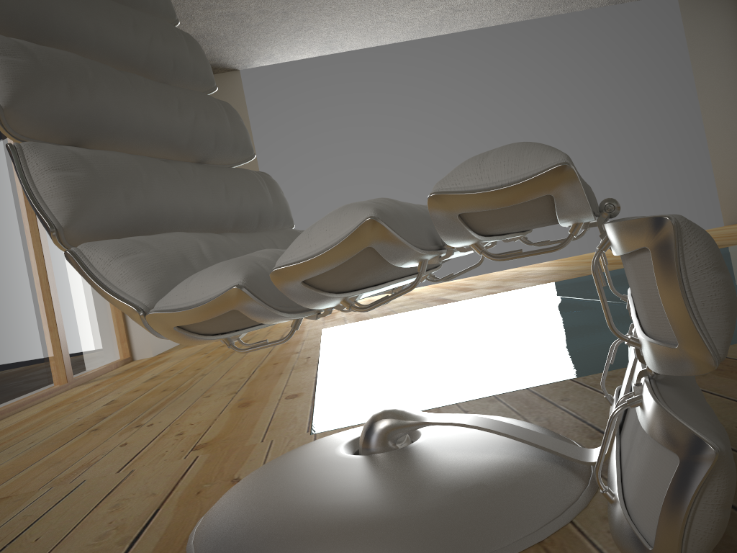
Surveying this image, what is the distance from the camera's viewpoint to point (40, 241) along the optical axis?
10.2 feet

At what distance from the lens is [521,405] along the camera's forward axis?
117 centimetres

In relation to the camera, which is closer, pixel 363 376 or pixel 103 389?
pixel 363 376

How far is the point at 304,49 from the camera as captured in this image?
19.9 ft

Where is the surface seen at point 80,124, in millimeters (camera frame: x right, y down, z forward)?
(-375, -172, 829)

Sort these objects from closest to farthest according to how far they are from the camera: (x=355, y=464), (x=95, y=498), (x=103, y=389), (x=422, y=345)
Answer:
(x=355, y=464) → (x=95, y=498) → (x=422, y=345) → (x=103, y=389)

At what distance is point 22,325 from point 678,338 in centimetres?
292

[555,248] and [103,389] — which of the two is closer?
[555,248]

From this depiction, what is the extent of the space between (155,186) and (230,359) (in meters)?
2.27

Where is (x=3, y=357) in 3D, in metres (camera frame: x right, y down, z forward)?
(-1.48, 0.41, 2.59)

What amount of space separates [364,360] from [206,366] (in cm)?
109

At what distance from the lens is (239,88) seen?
629cm

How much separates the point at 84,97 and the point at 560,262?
17.8 feet

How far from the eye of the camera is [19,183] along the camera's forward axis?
9.97 feet

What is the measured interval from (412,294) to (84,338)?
108 inches

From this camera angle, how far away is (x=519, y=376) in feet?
4.63

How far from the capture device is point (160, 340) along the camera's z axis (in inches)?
172

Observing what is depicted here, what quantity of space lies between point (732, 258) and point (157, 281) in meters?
3.14

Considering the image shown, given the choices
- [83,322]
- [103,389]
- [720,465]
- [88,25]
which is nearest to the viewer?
[720,465]

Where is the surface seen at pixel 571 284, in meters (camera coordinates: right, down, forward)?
(1.07, 0.15, 3.38)

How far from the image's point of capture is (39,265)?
309 cm

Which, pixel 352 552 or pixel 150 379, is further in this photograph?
pixel 150 379

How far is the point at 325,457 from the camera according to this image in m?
0.86
